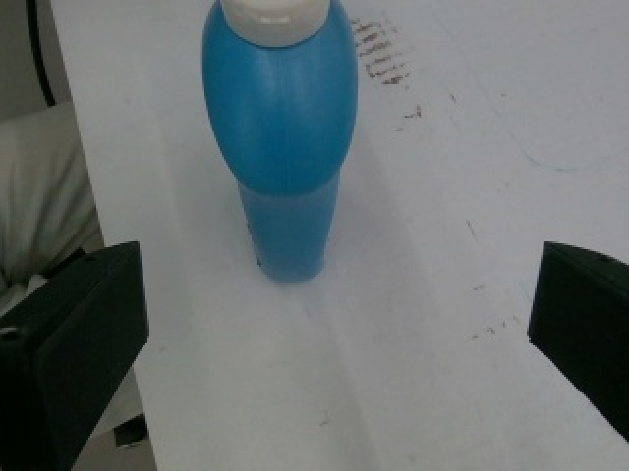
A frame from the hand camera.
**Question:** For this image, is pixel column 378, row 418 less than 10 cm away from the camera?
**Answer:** no

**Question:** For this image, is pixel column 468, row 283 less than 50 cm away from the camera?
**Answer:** yes

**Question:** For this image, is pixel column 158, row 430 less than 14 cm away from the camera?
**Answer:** no

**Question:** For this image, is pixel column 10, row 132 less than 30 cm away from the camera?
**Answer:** no

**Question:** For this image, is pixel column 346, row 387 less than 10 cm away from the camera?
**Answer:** no

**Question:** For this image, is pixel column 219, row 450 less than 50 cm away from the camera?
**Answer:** yes

